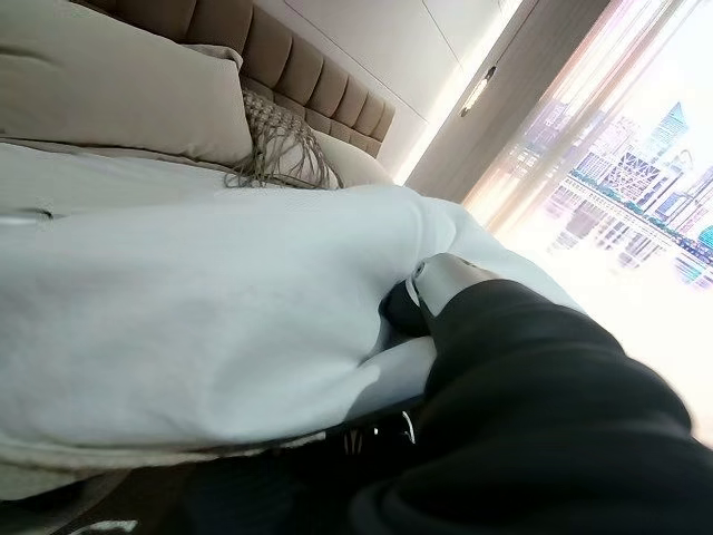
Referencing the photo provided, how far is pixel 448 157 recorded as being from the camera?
7.923 ft

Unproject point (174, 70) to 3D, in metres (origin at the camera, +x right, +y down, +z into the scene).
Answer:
(-0.432, -0.493, 0.826)

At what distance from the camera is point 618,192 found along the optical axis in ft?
6.932

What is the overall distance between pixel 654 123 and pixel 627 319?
1215mm

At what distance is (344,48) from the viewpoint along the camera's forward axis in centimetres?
148.4

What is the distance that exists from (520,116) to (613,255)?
3.555 ft

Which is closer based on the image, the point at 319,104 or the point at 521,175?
the point at 319,104

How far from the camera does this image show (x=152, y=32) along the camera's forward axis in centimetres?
88.7

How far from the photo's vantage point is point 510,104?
2.235 meters

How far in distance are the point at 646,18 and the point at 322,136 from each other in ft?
6.714

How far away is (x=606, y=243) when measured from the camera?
2220mm

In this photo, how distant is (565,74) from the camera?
7.095ft

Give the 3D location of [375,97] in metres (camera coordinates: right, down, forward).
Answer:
(0.112, -0.874, 1.690)

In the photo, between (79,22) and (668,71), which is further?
(668,71)

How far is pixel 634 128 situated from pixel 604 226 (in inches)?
22.91

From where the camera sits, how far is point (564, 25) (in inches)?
78.40

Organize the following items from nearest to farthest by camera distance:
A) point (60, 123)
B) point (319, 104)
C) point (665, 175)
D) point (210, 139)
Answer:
1. point (60, 123)
2. point (210, 139)
3. point (319, 104)
4. point (665, 175)

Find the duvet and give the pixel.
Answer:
[201, 312]
